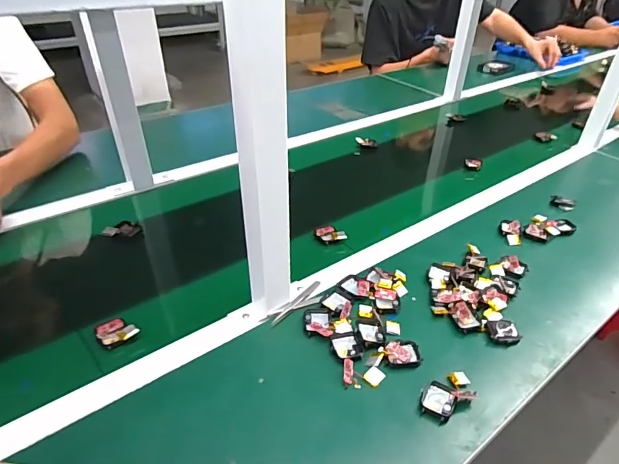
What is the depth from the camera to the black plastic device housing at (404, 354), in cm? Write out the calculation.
Opposite edges: (382, 354), (420, 354)
Actual span across the line of sight ≈ 4.9 cm
Span in the image = 420 − 382 = 38 px
Focal length ≈ 440 px
Distance from the camera = focal length × actual span ÷ span in the image = 440 × 4.9 ÷ 38 = 56.7 cm
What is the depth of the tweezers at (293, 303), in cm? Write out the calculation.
Opposite edges: (271, 323), (320, 281)
Actual span across the line of sight ≈ 9.1 cm
Span in the image = √((320 − 271)² + (323 − 281)²) = 65 px
Distance from the camera = focal length × actual span ÷ span in the image = 440 × 9.1 ÷ 65 = 61.6 cm
